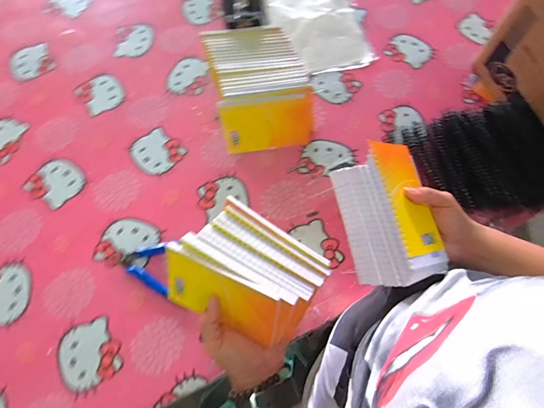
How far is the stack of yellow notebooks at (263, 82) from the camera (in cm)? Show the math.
Endpoints: (249, 27), (277, 148)
True size: about 19.9 cm
Apparent size = sqrt((277 - 249)^2 + (148 - 27)^2) = 124 px
Focal length: about 330 px
Depth = focal length * true size / apparent size = 330 * 19.9 / 124 = 53.0 cm
